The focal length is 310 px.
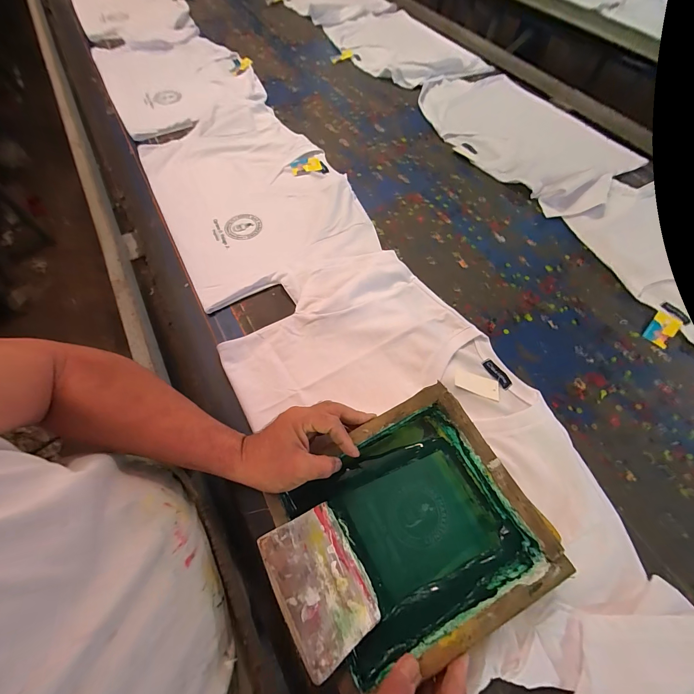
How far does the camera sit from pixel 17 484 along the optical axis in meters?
0.212

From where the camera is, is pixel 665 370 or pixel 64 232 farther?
pixel 64 232

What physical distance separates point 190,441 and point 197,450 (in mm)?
13

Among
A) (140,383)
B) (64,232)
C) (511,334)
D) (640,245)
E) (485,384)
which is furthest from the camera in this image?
(64,232)

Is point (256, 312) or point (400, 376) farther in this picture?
point (256, 312)

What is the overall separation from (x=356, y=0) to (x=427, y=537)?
1.675 metres

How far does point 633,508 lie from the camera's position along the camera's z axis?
16.55 inches

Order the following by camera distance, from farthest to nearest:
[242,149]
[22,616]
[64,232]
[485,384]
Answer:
[64,232] > [242,149] > [485,384] > [22,616]

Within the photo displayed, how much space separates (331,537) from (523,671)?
0.763ft

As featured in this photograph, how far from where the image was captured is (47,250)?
1698mm

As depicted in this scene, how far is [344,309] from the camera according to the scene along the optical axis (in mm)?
532

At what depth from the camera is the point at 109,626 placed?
214mm

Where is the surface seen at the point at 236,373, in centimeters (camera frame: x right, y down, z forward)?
(-17.2, 4.1, 48.7)

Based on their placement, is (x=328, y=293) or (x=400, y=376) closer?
(x=400, y=376)

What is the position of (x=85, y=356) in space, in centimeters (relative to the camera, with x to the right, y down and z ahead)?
(-28.1, 1.1, 33.8)

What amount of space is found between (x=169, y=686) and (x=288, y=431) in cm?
21.0

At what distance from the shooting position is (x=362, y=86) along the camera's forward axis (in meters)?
0.934

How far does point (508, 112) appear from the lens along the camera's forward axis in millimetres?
828

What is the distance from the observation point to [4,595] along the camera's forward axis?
174 millimetres

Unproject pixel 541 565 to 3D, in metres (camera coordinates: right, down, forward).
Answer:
(0.204, 0.229, 0.329)

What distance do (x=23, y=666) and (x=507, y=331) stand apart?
624mm

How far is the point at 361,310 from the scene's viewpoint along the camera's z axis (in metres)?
0.535

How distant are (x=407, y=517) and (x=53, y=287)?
6.589 ft
